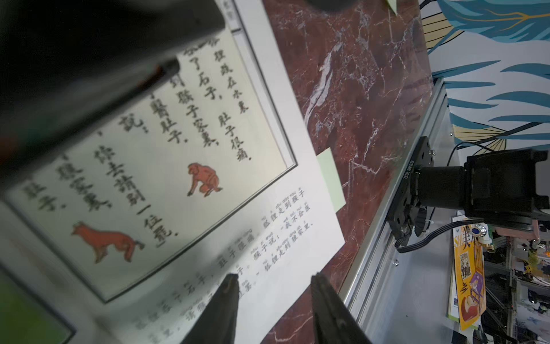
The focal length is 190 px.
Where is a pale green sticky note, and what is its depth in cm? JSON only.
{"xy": [325, 159], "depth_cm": 20.4}
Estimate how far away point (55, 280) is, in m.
0.086
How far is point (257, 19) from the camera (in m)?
0.149
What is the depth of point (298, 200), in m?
0.174
